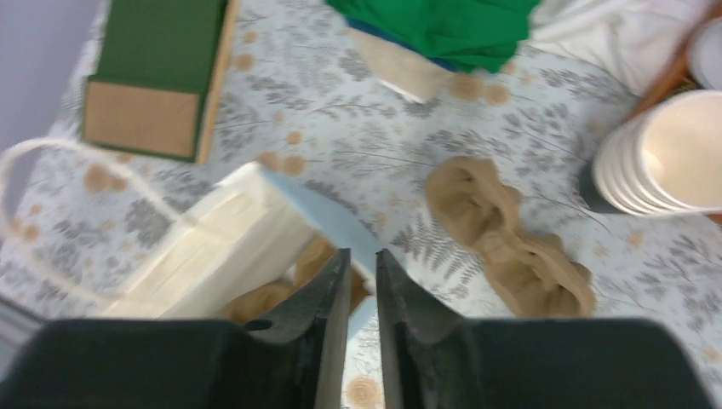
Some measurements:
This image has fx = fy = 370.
* **measured depth of the spot at (266,202):** 0.274 meters
* **measured depth of the spot at (572,248):** 0.435 meters
* **measured depth of the spot at (607,291):** 0.424 meters
* **measured depth of the spot at (201,302):** 0.335 meters
* **measured depth of the spot at (190,315):** 0.340 meters
